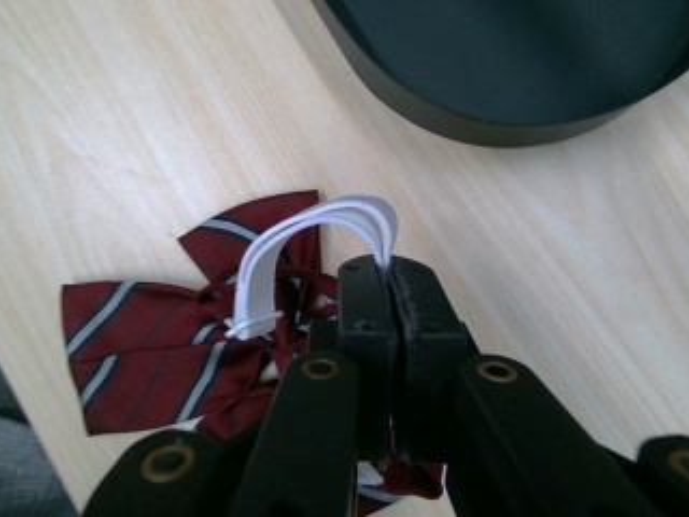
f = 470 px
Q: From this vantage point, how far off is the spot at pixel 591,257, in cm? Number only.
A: 18.2
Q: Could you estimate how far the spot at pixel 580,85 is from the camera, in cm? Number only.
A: 18.2
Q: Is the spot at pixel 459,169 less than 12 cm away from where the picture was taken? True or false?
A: False
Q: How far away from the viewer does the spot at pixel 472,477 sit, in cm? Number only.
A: 6.5
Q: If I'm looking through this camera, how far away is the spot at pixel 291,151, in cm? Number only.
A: 19.0
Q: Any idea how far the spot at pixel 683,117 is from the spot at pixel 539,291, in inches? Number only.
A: 3.4
